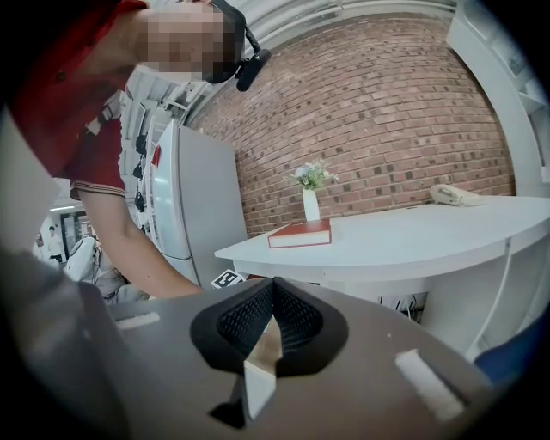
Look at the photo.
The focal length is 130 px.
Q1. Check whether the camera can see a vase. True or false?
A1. true

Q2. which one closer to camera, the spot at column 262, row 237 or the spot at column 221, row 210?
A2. the spot at column 262, row 237

